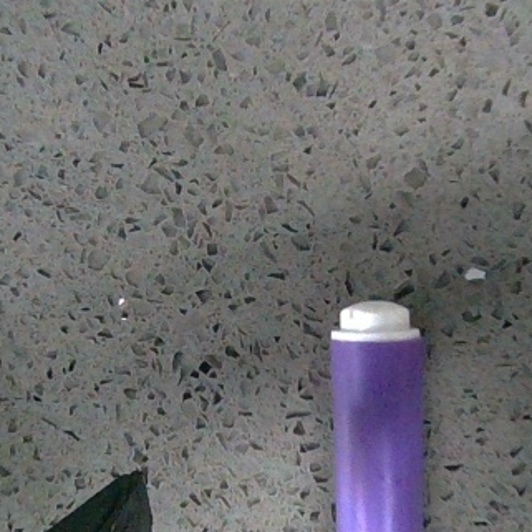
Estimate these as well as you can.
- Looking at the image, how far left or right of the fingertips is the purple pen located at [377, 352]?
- 4 mm to the left.
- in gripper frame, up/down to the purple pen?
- 16 mm up.
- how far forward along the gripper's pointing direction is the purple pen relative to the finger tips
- 19 mm.
